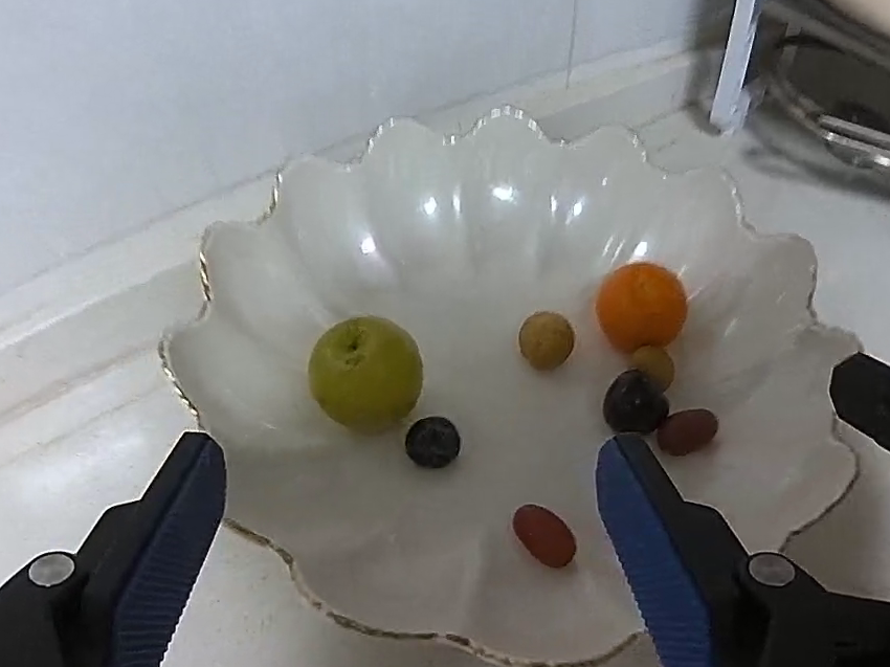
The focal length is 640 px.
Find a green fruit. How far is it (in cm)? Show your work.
Position in the image: (362, 369)
Opposite edges: (308, 373), (422, 373)
Apparent span = 422 − 308 = 114 px
Real span ≈ 4.7 cm
Distance from the camera = focal length × real span ÷ apparent span = 640 × 4.7 ÷ 114 = 26.4 cm
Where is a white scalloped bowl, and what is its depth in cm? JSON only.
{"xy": [455, 237], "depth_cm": 34.9}
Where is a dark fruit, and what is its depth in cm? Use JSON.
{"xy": [636, 406], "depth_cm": 25.7}
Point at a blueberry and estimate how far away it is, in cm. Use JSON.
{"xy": [431, 440], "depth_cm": 25.9}
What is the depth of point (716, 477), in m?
0.24
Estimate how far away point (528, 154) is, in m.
0.35
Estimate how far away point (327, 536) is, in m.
0.22
